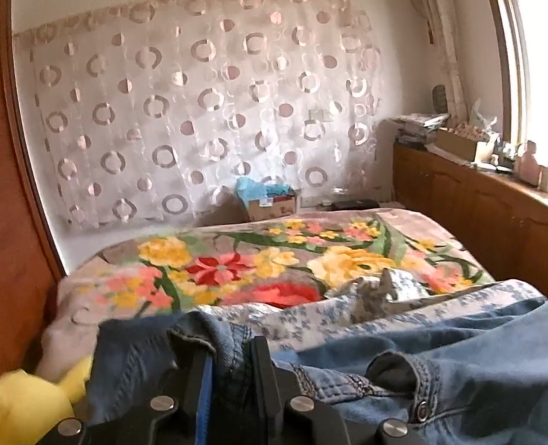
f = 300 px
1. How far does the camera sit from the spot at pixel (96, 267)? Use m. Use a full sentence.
From the viewpoint of this photo, the spot at pixel (96, 267) is 0.849 m away.
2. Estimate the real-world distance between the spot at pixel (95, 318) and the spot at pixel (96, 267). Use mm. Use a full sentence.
The Euclidean distance from the spot at pixel (95, 318) to the spot at pixel (96, 267) measures 300 mm.
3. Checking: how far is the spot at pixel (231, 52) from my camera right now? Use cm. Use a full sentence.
The depth of the spot at pixel (231, 52) is 155.3 cm.
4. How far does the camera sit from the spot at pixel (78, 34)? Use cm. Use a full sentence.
The camera sees the spot at pixel (78, 34) at a depth of 124.5 cm.
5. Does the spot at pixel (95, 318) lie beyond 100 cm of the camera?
nope
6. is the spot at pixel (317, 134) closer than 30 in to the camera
nope
